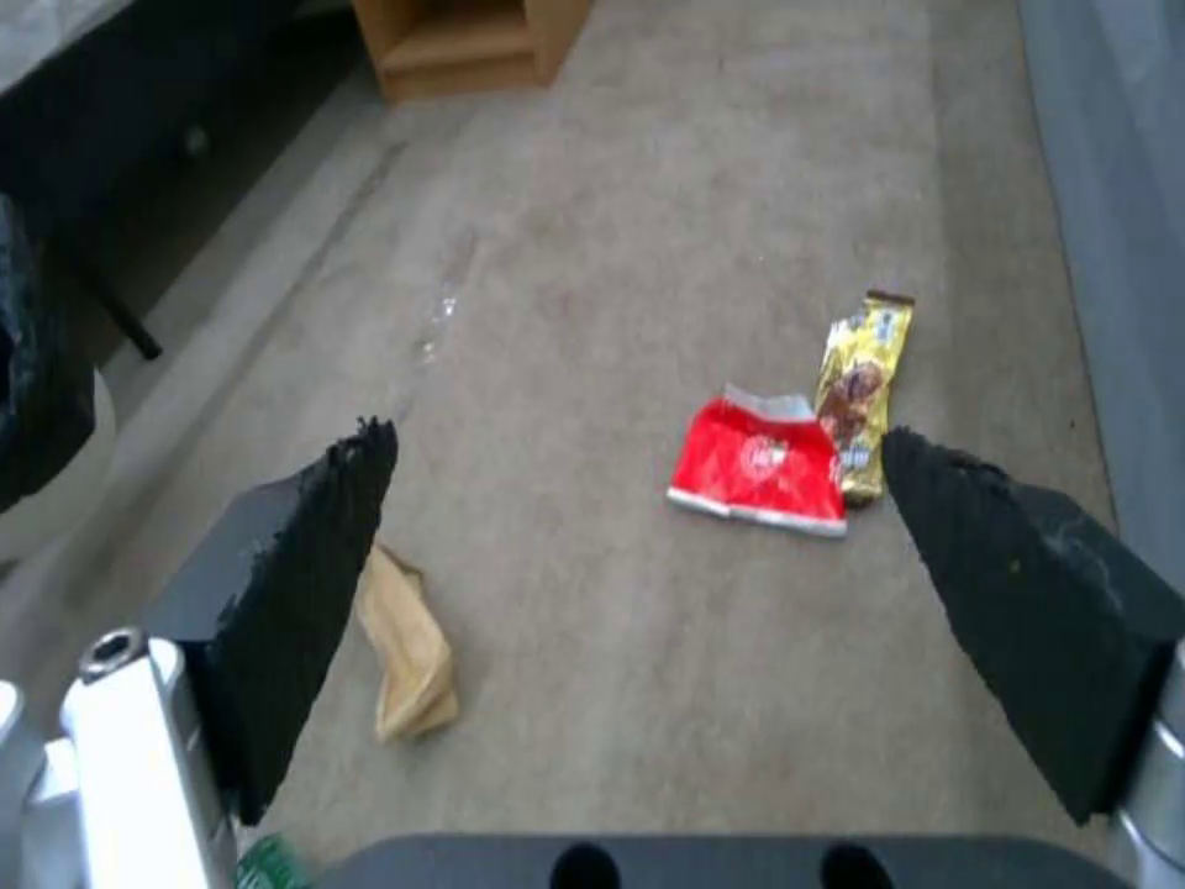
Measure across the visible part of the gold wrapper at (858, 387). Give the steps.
Actual size: about 19.3 cm
Opposite edges: (842, 489), (874, 292)
Size in the image = sqrt((874 - 842)^2 + (489 - 292)^2) = 200 px
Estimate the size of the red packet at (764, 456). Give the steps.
Actual size: about 14.7 cm
Opposite edges: (686, 442), (840, 470)
Size in the image = sqrt((840 - 686)^2 + (470 - 442)^2) = 157 px
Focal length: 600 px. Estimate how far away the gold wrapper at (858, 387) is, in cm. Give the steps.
Depth = focal length * actual size / size in the image = 600 * 19.3 / 200 = 57.9 cm
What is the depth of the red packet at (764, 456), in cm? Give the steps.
Depth = focal length * actual size / size in the image = 600 * 14.7 / 157 = 56.2 cm
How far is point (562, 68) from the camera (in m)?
1.239
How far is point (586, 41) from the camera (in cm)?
128.8
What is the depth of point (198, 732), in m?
0.073
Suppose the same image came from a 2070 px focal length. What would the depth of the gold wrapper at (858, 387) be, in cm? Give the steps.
Depth = focal length * actual size / size in the image = 2070 * 19.3 / 200 = 199.8 cm
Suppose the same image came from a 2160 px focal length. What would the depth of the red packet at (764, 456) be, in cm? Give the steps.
Depth = focal length * actual size / size in the image = 2160 * 14.7 / 157 = 202.2 cm
